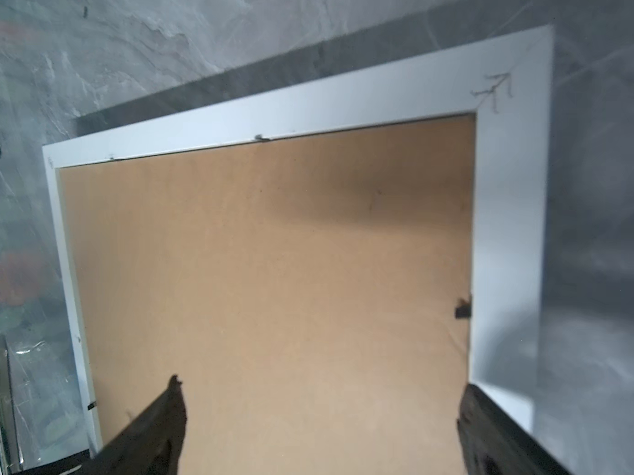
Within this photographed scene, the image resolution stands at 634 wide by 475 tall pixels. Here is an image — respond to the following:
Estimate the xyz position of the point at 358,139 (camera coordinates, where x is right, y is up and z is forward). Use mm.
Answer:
(17, 37, 121)

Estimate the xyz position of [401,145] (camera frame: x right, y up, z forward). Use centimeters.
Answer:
(3.2, 3.2, 11.3)

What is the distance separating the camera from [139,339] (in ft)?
0.750

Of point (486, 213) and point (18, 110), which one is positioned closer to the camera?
point (486, 213)

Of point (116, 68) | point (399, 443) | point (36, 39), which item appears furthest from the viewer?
point (36, 39)

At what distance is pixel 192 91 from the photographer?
19.0cm

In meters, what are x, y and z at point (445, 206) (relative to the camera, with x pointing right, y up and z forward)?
(0.045, 0.010, 0.108)

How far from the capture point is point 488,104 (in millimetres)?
94

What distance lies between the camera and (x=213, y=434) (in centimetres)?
19.9

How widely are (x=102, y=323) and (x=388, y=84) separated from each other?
0.275m

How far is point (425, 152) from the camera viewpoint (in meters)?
0.109

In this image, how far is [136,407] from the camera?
0.244 meters

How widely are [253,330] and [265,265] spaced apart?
1.44 inches

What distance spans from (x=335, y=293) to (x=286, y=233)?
0.035 meters

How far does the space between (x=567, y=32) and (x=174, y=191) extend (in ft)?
0.624

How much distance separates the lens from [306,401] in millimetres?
155

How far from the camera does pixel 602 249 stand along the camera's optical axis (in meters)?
0.103

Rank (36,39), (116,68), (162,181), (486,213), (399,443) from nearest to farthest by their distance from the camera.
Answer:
(486,213)
(399,443)
(162,181)
(116,68)
(36,39)

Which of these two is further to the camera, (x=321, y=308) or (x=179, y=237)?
(x=179, y=237)

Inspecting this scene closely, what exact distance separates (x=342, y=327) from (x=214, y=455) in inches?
5.39

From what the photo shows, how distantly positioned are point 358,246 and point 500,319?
0.179 feet

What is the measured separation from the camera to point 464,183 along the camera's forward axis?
0.104m

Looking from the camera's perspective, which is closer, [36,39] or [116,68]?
[116,68]
